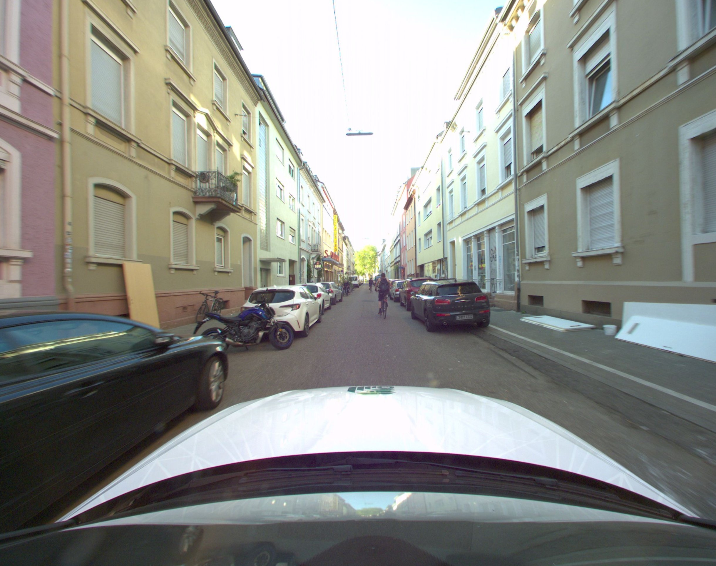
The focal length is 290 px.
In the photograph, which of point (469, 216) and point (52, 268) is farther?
point (469, 216)

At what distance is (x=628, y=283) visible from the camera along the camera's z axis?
19.7 feet

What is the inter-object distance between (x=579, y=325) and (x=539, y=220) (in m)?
4.22

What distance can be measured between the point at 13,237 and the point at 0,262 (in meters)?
0.48

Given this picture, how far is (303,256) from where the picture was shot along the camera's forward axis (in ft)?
91.2

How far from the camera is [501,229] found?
40.7 feet

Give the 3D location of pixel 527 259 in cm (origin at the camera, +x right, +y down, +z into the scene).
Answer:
(597, -83, 982)

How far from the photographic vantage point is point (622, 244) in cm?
617

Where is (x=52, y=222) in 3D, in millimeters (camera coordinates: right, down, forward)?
(-5988, -1172, 5773)

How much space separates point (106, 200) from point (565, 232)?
481 inches

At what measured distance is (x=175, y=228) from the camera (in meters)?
9.67

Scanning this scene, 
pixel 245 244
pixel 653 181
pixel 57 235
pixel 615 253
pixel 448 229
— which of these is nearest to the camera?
pixel 653 181

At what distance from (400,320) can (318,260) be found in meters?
25.7

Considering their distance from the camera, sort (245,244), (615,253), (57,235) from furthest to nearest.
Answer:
(245,244), (615,253), (57,235)

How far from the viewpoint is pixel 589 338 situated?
5947mm

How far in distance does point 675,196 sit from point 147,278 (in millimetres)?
12038

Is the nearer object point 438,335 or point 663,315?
point 663,315

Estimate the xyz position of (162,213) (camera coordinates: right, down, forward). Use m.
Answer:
(-5.92, -2.09, 8.79)

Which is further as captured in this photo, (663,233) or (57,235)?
(57,235)

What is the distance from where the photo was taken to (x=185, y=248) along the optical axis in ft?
33.1

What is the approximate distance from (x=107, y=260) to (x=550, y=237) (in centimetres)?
1205

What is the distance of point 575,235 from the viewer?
7.67 metres

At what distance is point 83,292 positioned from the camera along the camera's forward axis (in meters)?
6.36
